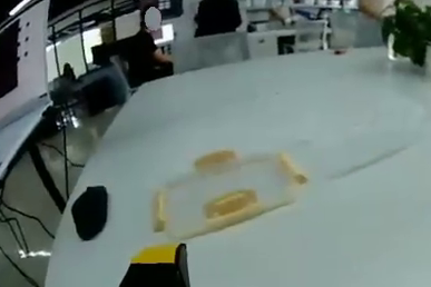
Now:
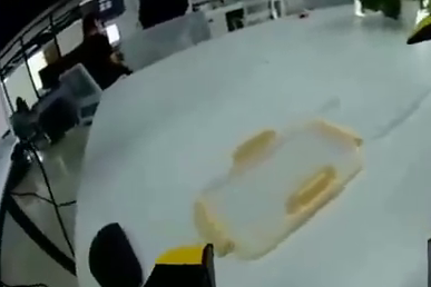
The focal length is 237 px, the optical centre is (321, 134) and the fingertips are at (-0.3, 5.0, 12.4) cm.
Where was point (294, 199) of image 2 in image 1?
[211, 207]
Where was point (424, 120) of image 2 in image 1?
[383, 172]
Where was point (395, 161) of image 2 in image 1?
[326, 204]
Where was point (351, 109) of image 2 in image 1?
[318, 149]
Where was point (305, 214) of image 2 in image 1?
[220, 222]
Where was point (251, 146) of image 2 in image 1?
[208, 159]
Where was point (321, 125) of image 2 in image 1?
[279, 158]
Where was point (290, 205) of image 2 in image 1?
[208, 210]
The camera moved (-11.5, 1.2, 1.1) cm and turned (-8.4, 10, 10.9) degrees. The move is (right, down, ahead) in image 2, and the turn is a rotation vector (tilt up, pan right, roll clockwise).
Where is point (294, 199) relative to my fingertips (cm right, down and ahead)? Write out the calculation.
Match in image 1: (211, 207)
Lens distortion: too large to triangulate
Estimated depth ≈ 19.8 cm
Right of the camera ≈ -2.3 cm
Down from the camera ≈ 5.7 cm
Offset = (right, down, depth) - fingertips = (-2.3, 5.7, 19.8) - (-0.3, 5.0, 12.4) = (-2.0, 0.7, 7.4) cm
Between the fingers? no
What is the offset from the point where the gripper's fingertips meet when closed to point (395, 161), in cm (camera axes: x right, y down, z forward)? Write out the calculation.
Match in image 1: (326, 204)
Lens distortion: small
With the camera's turn undone = (326, 204) rotated by (8.4, -10, -10.9) degrees = (295, 170)
Disparity in x = 295 - 395 = -100 px
Pixels from centre = 295 - 321 = -26 px
Depth = (focal length × move right - pixels from centre × move ahead) / disparity = (237 × (-11.5) - (-26) × 1.1) / (-100) = (-2725.5 - (-28.6)) / (-100) = -2696.9 / (-100) = 27.0 cm
Right of the camera ≈ 8.9 cm
Down from the camera ≈ 3.3 cm
Offset = (right, down, depth) - fingertips = (8.9, 3.3, 27.0) - (-0.3, 5.0, 12.4) = (9.2, -1.7, 14.6) cm
Between the fingers? no
